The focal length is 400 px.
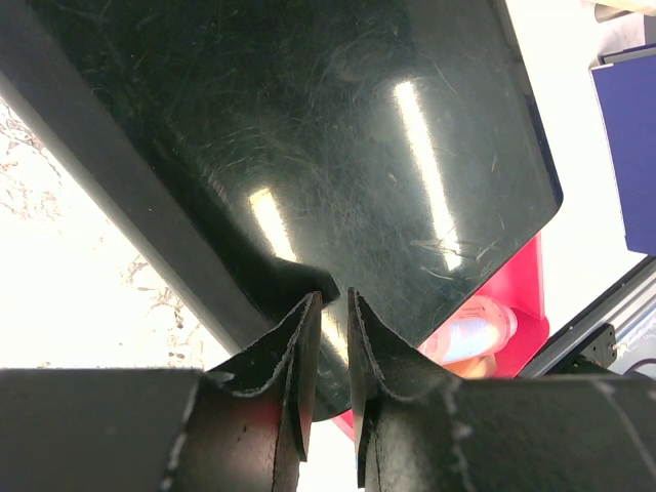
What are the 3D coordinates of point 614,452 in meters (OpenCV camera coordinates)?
(0.021, 0.015, 0.030)

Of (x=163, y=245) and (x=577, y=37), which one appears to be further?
(x=577, y=37)

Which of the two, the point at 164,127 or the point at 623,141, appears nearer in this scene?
the point at 164,127

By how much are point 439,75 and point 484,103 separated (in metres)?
0.027

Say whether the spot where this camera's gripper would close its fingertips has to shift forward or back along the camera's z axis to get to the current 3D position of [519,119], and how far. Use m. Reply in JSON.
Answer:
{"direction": "forward", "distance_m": 0.036}

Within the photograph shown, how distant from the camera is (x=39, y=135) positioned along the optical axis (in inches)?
4.97

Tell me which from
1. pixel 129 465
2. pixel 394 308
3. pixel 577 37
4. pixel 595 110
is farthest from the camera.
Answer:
pixel 595 110

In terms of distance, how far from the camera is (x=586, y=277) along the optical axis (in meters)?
0.554

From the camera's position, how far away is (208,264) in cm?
14.5

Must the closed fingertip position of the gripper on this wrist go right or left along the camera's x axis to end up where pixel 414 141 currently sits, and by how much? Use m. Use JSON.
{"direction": "right", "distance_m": 0.034}

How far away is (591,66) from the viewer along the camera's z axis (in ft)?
1.552

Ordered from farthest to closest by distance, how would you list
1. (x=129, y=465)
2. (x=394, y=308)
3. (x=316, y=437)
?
1. (x=316, y=437)
2. (x=394, y=308)
3. (x=129, y=465)

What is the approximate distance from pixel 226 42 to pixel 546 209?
0.169 metres

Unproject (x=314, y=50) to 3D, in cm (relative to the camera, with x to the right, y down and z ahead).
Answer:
(-0.7, -6.9, 14.0)

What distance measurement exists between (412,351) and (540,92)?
1.492ft

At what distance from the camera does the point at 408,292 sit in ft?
0.572

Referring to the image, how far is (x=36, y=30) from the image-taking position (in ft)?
0.360

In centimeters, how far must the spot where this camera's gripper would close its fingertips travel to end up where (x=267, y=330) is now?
2.8

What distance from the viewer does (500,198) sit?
0.618ft

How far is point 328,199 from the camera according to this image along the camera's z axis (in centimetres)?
15.2

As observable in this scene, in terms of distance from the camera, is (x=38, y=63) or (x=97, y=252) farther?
(x=97, y=252)

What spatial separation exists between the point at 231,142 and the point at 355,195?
5.0 cm

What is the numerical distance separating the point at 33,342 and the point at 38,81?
228 millimetres

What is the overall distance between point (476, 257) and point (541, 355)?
440 millimetres

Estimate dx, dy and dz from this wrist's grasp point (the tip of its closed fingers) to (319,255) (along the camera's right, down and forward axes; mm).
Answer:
(-4, -16, 4)

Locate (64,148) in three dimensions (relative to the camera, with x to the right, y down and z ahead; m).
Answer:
(-0.085, -0.032, 0.126)

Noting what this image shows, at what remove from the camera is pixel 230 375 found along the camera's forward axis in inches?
2.90
